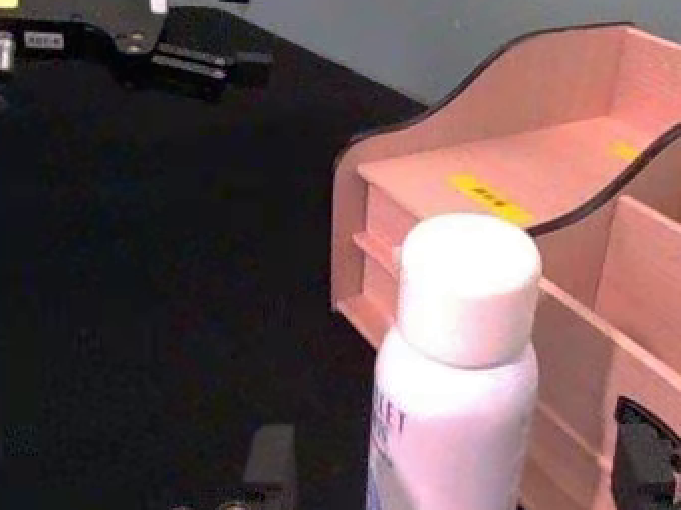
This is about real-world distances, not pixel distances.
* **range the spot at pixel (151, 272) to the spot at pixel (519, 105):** 0.22 m
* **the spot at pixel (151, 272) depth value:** 0.45 m
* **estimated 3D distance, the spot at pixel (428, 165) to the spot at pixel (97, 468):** 0.19 m
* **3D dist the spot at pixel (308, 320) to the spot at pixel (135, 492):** 0.13 m
